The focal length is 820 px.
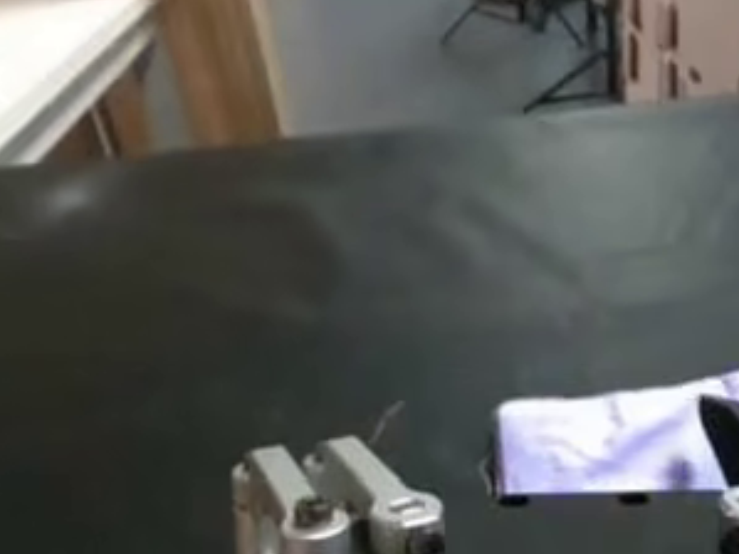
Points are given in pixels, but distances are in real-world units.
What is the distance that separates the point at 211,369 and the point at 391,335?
0.065 metres

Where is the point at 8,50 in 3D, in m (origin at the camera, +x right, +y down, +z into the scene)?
(-0.297, -0.191, 0.739)

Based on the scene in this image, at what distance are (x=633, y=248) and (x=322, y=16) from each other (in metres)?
3.617

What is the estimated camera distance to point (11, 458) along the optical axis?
0.949ft

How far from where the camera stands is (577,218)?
1.169 ft

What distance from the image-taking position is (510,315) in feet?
1.005

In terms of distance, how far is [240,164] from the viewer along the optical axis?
1.500 feet

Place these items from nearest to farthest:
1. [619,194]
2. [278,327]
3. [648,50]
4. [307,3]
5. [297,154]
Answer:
[278,327] → [619,194] → [297,154] → [648,50] → [307,3]

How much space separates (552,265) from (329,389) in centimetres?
10.6

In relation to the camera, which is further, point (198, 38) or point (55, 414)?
point (198, 38)

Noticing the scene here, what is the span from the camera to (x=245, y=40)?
93.2 centimetres

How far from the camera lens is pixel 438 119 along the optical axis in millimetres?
2561

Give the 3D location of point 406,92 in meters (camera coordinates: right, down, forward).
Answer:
(0.134, -0.631, 2.795)

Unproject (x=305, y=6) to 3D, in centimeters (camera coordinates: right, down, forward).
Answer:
(-29.2, -128.9, 394.1)

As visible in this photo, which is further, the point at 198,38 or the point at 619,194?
the point at 198,38

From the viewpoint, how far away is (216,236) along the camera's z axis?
395mm

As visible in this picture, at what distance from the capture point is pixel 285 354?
0.310m

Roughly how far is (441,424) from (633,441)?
0.207ft

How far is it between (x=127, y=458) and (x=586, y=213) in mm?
209

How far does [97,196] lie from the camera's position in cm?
45.0

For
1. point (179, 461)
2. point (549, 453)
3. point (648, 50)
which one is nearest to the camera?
point (549, 453)

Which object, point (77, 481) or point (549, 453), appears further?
point (77, 481)

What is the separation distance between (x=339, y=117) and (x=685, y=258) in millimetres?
2461
